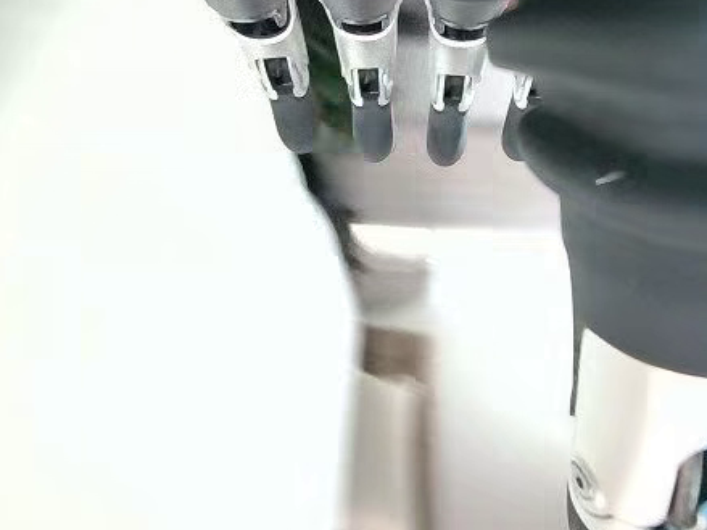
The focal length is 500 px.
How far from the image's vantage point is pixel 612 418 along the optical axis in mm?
78

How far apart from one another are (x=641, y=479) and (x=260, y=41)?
134mm

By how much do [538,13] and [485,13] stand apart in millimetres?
65

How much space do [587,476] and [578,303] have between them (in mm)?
36

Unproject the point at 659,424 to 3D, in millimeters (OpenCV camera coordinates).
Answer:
(46, 24, 72)

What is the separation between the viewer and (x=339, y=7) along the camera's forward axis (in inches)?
4.95

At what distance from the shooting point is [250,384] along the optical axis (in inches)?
32.94

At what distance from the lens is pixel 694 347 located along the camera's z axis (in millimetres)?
65

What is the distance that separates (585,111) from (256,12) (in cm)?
8.4

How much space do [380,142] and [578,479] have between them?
132mm

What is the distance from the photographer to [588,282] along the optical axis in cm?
7.4

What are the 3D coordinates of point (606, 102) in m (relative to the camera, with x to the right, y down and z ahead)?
(0.032, -0.020, 0.060)

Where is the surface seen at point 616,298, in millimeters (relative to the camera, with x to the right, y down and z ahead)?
(38, 5, 70)

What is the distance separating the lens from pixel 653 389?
71 mm

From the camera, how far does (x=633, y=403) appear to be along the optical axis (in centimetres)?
7.4

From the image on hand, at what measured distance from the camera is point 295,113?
0.582ft

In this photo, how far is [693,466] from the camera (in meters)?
0.074
